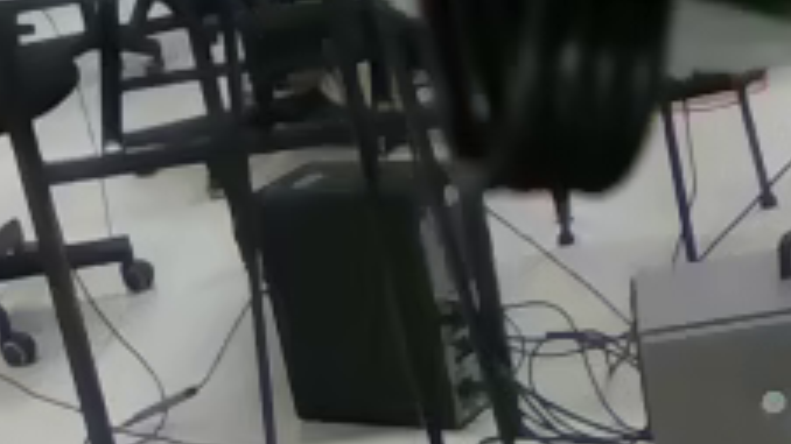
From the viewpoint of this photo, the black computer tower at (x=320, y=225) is 304.6 cm away.
